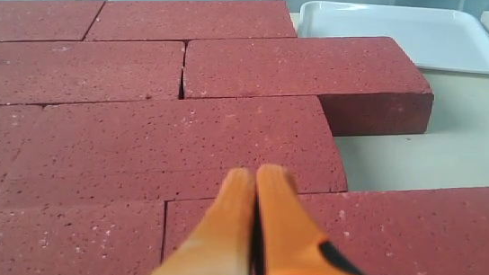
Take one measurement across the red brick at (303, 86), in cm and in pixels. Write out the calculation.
Actual span ≈ 23.1 cm
Edge pixels: (184, 86), (429, 86)
Span in the image = 429 - 184 = 245 px
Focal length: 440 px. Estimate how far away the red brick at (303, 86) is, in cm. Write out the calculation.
Depth = focal length * actual span / span in the image = 440 * 23.1 / 245 = 41.5 cm
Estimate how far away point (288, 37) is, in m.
0.509
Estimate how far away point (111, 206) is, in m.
0.284
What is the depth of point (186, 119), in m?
0.364
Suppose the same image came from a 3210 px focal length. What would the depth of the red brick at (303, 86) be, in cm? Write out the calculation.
Depth = focal length * actual span / span in the image = 3210 * 23.1 / 245 = 302.7 cm
